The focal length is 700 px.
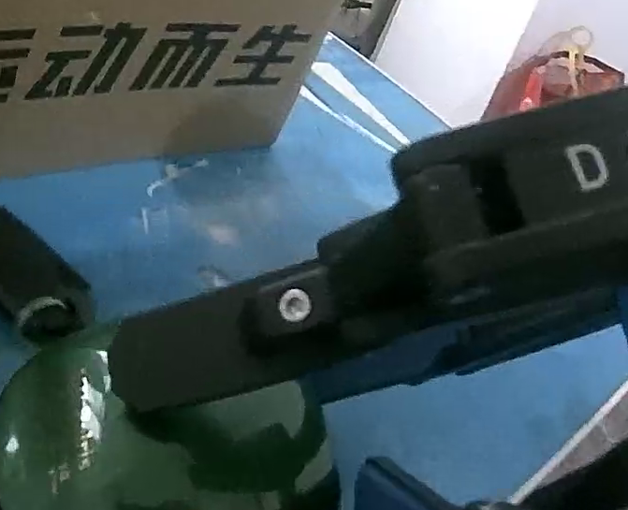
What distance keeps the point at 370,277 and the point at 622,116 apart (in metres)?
0.047

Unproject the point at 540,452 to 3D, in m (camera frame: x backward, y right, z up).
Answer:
(-0.253, 0.090, -0.074)

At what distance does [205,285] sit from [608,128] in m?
0.178

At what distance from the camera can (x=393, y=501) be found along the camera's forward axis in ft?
0.398

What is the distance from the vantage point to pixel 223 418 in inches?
5.00

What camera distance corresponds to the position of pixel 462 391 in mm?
260

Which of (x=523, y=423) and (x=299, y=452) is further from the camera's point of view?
(x=523, y=423)

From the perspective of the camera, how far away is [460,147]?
97 mm

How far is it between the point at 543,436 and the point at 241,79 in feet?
0.623

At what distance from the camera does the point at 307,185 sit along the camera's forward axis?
0.326 m

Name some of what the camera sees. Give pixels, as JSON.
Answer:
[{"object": "dark green glass ball", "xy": [168, 499]}]

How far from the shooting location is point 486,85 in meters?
1.285

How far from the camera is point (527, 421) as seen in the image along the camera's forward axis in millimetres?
262

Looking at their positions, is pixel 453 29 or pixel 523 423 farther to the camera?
pixel 453 29

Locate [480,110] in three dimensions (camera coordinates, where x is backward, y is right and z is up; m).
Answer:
(-1.302, 0.327, 0.276)

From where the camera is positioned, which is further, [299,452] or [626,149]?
[299,452]

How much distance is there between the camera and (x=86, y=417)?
12.0cm
